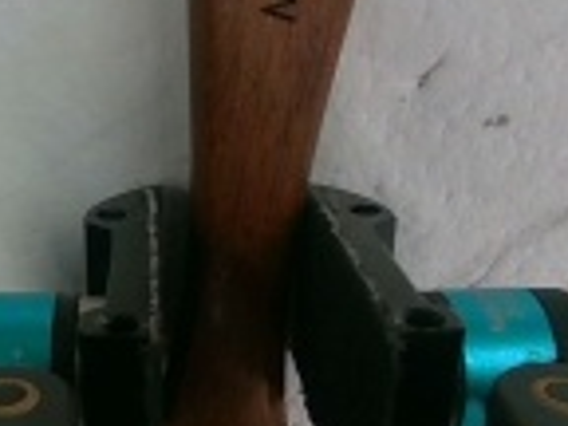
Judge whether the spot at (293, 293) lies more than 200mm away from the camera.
nope
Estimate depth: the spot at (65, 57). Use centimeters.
roughly 9.5cm
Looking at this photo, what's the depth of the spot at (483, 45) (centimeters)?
roughly 10.5cm
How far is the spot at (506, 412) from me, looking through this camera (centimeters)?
roughly 6.8cm
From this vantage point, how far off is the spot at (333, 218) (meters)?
roughly 0.084m
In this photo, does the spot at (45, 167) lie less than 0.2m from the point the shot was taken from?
yep
